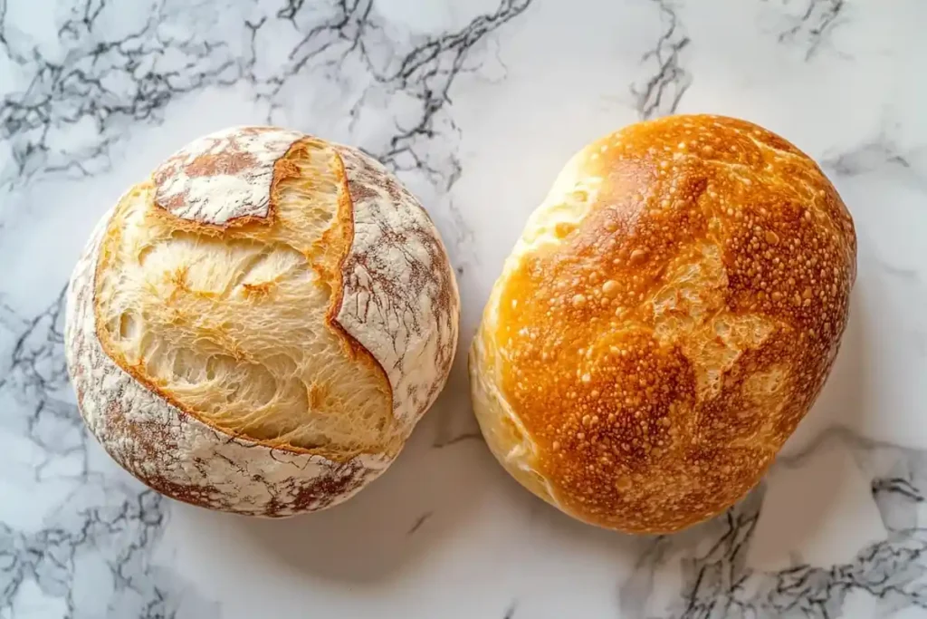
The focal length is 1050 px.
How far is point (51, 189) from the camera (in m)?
0.609
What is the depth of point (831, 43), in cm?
60.6
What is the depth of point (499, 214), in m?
0.603
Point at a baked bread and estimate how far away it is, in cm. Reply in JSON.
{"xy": [663, 323], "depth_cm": 50.7}
